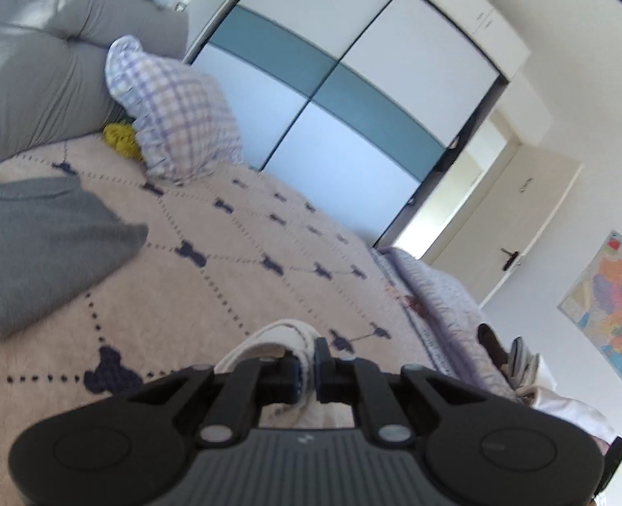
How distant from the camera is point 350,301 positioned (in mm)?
792

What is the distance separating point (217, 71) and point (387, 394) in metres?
1.944

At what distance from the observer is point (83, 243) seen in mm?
304

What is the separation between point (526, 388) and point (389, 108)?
1.664m

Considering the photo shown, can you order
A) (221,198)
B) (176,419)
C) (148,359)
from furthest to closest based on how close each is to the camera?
(221,198) > (148,359) > (176,419)

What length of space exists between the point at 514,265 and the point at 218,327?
232.4 cm

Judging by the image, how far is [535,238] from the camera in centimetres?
188.7

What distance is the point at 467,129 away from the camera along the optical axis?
5.843ft

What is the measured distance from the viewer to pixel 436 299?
107.7 cm

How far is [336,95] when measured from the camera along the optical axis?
5.414 feet

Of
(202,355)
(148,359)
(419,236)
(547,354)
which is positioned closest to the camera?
(148,359)

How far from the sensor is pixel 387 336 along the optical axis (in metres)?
0.736

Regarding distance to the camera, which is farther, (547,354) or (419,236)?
(419,236)

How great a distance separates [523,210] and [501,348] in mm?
1823

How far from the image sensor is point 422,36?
1.487m

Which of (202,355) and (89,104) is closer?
(202,355)

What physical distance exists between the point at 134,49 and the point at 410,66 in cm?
160.5

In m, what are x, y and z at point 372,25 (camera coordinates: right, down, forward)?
(0.380, -1.402, 1.463)

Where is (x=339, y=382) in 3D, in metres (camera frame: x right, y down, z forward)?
(0.010, 0.043, 0.095)

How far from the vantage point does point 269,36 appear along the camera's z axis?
1.479 meters

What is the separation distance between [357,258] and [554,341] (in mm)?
1597

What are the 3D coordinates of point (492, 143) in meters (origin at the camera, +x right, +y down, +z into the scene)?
(1.907, -1.180, 2.667)
